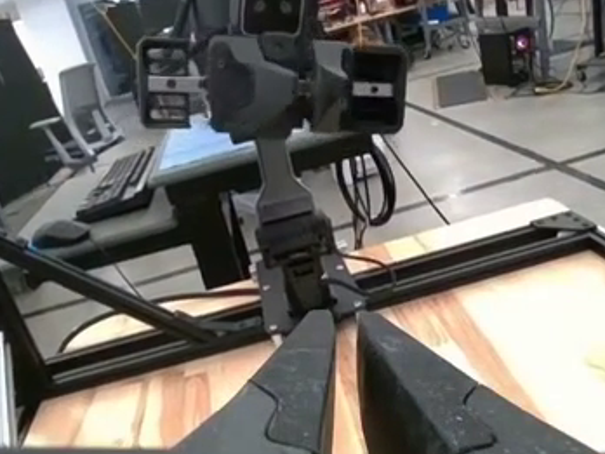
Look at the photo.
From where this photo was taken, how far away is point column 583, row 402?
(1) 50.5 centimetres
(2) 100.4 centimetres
(1)
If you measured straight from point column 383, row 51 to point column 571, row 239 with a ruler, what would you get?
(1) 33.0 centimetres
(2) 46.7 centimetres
(2)
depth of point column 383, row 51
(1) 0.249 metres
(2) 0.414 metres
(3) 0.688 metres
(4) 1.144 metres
(2)
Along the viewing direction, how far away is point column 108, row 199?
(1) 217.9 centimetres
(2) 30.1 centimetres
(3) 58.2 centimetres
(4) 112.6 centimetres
(4)
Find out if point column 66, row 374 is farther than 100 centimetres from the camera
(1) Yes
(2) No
(2)
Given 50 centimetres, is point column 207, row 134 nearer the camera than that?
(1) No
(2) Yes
(1)
